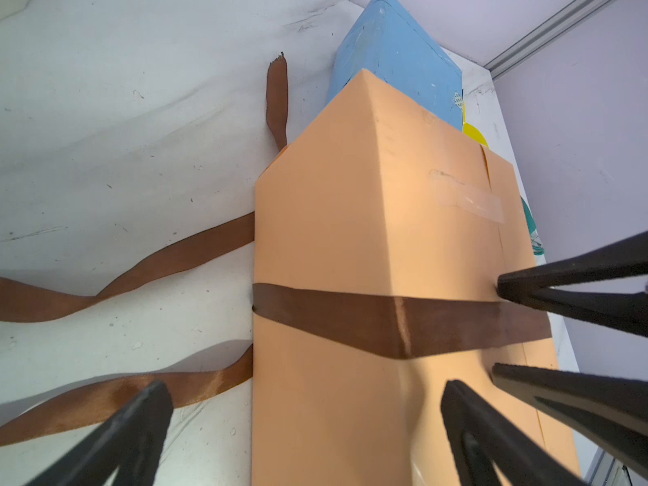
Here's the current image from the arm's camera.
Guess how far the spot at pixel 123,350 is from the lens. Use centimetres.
Around 16.0 centimeters.
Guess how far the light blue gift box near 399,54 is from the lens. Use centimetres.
Around 25.7 centimeters.
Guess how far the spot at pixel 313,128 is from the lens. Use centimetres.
Around 15.9 centimeters.
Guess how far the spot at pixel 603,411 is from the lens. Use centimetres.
Around 10.1 centimeters.
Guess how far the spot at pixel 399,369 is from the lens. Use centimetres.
Around 10.0 centimeters.
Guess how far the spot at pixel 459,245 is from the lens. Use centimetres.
Around 13.9 centimeters.
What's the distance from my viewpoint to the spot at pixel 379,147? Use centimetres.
Around 11.8 centimeters.
